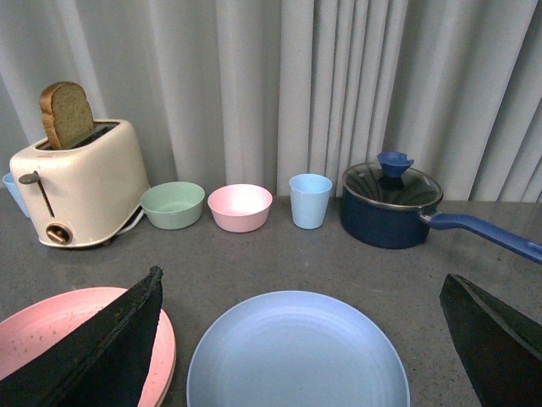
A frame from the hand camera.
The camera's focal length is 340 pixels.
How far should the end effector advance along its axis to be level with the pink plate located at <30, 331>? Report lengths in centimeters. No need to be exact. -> 19
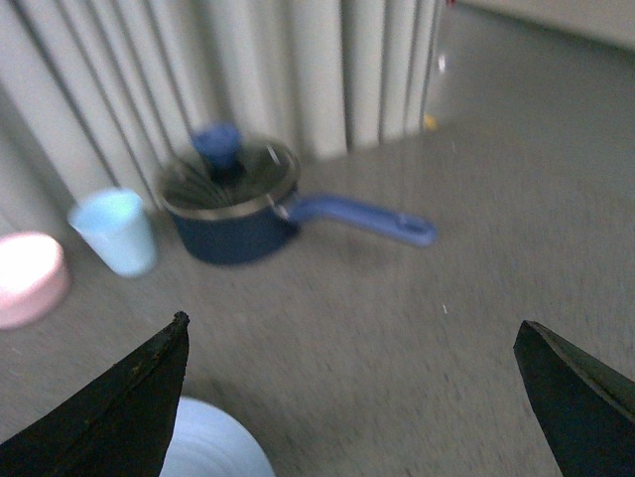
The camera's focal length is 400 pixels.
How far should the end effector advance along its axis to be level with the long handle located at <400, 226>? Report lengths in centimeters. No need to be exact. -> 29
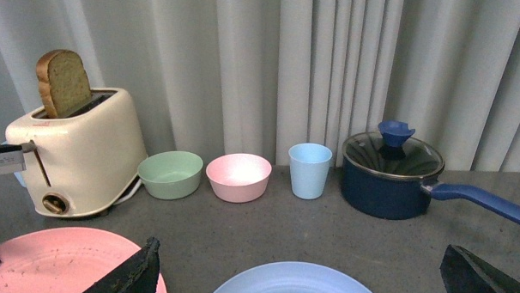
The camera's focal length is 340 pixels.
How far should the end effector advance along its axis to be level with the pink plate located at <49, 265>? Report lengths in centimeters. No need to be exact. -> 24
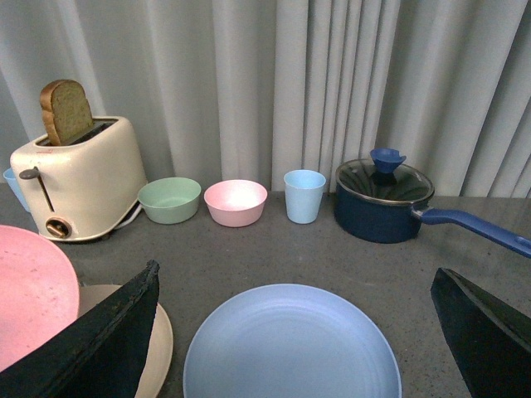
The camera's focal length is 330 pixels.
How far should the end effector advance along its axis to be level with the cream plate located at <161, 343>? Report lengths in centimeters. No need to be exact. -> 17
